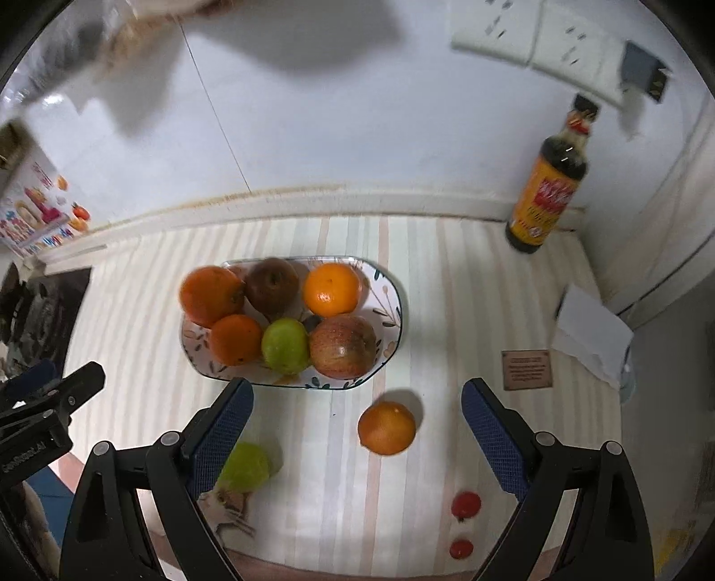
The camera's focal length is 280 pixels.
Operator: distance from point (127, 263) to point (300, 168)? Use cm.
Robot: 39.1 centimeters
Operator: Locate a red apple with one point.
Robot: (343, 345)
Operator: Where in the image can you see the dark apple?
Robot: (271, 284)
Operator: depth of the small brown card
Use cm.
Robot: 27.6 centimeters
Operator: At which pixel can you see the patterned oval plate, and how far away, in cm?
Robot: (389, 308), 30.3 centimeters
